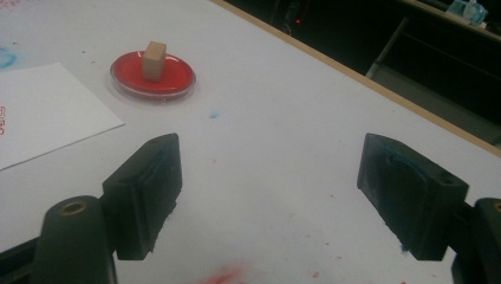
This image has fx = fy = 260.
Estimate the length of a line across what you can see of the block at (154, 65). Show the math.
Actual span ≈ 3.8 cm
Endpoints: (154, 42), (154, 81)
Apparent span = 81 - 42 = 39 px
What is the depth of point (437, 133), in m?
0.35
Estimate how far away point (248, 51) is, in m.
0.39
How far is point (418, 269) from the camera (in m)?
0.18
